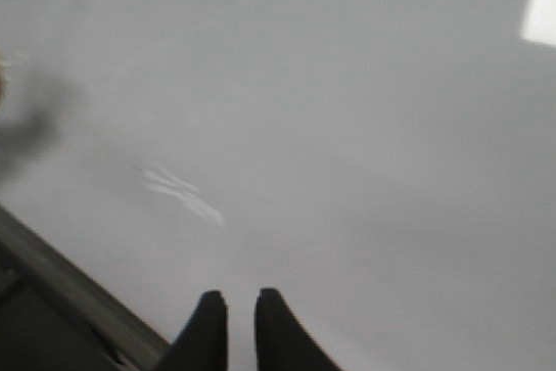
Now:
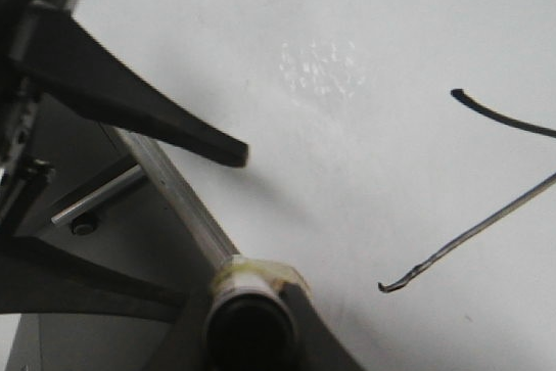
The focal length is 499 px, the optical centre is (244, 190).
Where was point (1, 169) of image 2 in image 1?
out of view
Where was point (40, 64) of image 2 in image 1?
out of view
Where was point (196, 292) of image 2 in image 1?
on the gripper
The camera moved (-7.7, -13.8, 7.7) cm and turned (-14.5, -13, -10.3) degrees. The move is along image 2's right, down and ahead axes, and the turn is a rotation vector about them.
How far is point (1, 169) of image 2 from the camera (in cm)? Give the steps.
Same point in image 1: out of view, so can't triangulate
Estimated depth ≈ 16.3 cm
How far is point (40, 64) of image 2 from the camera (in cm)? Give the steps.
Same point in image 1: out of view, so can't triangulate
Estimated depth ≈ 16.3 cm
